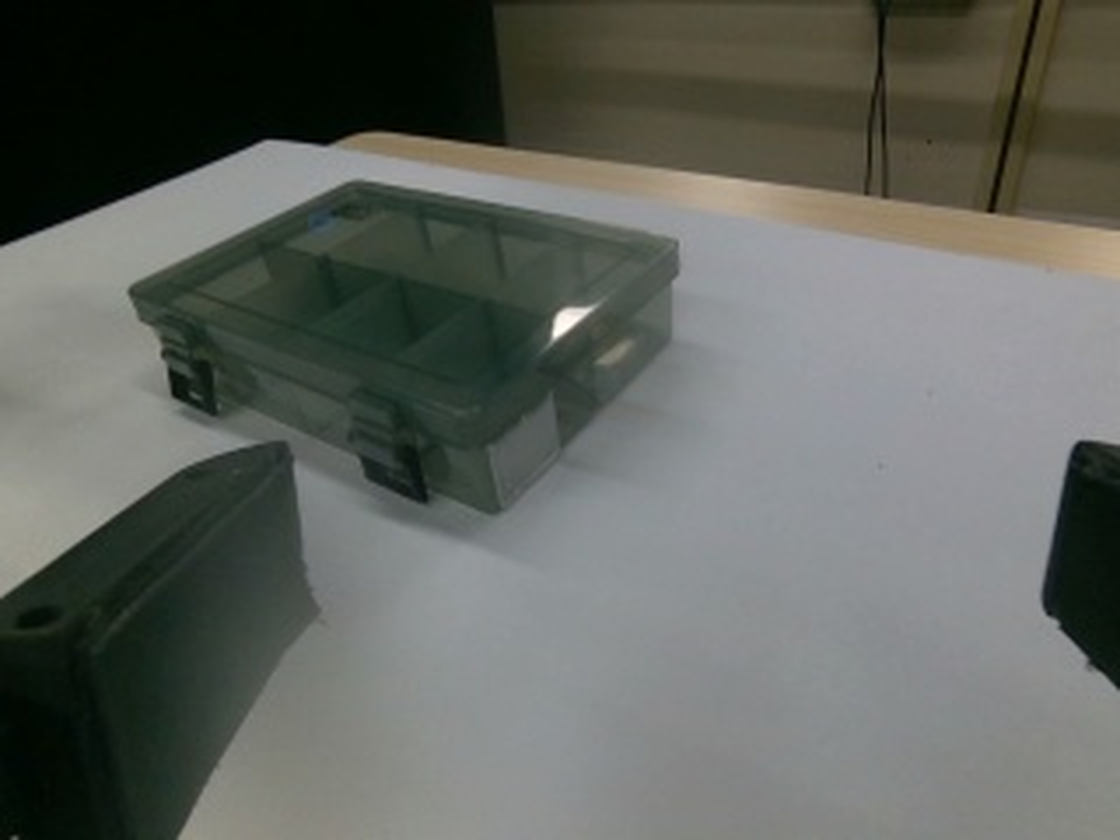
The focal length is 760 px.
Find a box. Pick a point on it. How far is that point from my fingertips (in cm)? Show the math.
Where the fingertips would meet: pixel (660, 477), depth ≈ 11.2 cm
Box: pixel (446, 316), depth ≈ 30.2 cm
Ahead = object depth − fingertip depth = 30.2 − 11.2 = 19.0 cm
Right of the fingertips ≈ -7.0 cm
Down from the fingertips ≈ -5.0 cm
Total distance = √(ahead² + right² + down²) = √(19.0² + (-7.0)² + (-5.0)²) = 20.9 cm
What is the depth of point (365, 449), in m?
0.257
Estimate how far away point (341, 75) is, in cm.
107.5
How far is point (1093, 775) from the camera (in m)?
0.173
